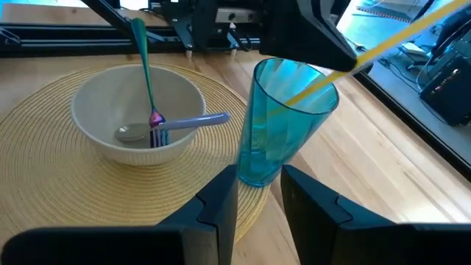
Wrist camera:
If the photo were rotated 180 degrees, would the lilac-handled spoon near <192, 121> be to the left or right of the blue faceted cup near <283, 125>?
=> right
If I put my fingers on the right side of the green-handled fork near <143, 67>, from the camera's view, are they between the green-handled fork near <143, 67> and the blue faceted cup near <283, 125>?
=> yes
If the image is covered over from the top downward, is the green-handled fork near <143, 67> hidden before the lilac-handled spoon near <192, 121>?
=> yes
Hit the green-handled fork near <143, 67> sideways toward the farthest side edge of the frame. Which way is that, right or left?
=> right
